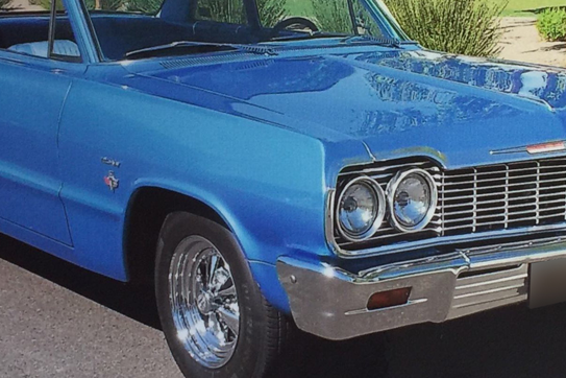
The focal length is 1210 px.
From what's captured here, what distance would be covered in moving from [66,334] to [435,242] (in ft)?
6.56

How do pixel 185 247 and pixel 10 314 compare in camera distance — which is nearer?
pixel 185 247

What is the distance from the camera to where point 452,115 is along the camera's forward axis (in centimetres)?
412

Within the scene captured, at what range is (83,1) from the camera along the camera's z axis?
16.6ft

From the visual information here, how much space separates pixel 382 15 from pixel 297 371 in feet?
7.26

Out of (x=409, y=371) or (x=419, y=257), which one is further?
(x=409, y=371)

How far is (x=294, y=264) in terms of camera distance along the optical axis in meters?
3.81

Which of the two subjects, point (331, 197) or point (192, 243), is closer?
point (331, 197)

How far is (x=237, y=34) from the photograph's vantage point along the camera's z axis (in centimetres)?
551

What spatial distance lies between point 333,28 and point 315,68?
2.93 ft

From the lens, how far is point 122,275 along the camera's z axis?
15.5 ft

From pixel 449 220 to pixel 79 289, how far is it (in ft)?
8.17

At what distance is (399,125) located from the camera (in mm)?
3982

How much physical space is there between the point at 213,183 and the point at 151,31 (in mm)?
1373

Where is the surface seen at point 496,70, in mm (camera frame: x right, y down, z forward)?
(886, -491, 5028)

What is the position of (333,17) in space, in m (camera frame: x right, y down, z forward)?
(0.24, -0.83, 5.83)

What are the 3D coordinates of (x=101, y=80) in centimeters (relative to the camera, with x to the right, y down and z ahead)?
(-71, -42, 473)

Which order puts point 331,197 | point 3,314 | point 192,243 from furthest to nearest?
point 3,314
point 192,243
point 331,197

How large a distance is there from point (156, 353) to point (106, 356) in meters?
0.21

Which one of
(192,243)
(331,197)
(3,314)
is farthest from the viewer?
(3,314)

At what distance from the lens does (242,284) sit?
13.6 ft

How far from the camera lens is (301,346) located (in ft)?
13.8

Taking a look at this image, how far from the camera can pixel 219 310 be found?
14.6 ft
